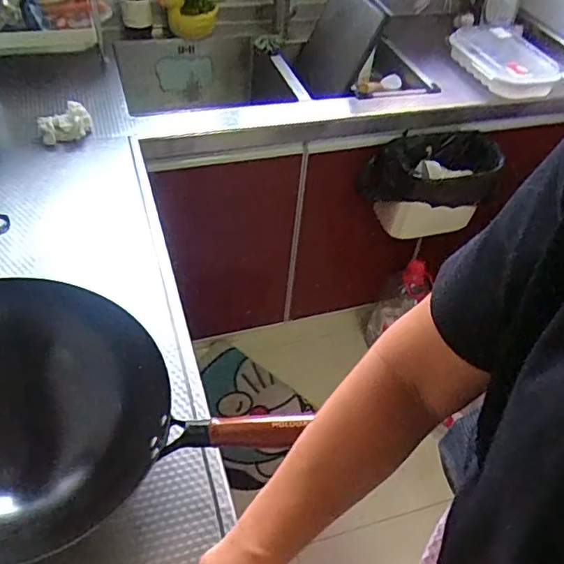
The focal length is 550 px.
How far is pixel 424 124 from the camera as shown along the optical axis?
1.38 metres

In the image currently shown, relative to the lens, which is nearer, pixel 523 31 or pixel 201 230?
pixel 201 230

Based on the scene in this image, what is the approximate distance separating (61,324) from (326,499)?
1.122 feet

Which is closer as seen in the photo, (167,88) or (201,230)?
(201,230)

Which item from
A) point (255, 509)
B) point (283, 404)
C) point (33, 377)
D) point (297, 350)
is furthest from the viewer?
point (297, 350)

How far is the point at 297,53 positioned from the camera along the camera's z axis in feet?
5.38

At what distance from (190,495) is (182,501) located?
1.0 cm

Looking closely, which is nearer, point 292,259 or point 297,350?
point 292,259

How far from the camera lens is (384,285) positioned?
1798 mm

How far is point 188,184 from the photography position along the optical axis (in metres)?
1.25

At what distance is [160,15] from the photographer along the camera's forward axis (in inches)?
60.80

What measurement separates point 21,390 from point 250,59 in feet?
4.32

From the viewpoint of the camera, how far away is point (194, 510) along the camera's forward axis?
0.58 metres

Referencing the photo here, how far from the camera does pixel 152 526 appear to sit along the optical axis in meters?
0.57

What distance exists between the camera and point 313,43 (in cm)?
166.0

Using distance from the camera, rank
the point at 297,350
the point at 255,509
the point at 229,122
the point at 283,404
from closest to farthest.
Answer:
the point at 255,509 → the point at 229,122 → the point at 283,404 → the point at 297,350

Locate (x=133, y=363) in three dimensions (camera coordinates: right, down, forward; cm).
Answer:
(-16.2, 8.9, 59.4)

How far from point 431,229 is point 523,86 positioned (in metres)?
0.45

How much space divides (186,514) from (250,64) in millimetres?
1436

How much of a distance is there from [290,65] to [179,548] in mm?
1411

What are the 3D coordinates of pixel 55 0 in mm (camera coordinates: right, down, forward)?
(-534, -664, 1285)

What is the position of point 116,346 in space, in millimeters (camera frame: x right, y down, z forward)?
(-181, 71, 596)

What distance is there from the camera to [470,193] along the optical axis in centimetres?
138.7
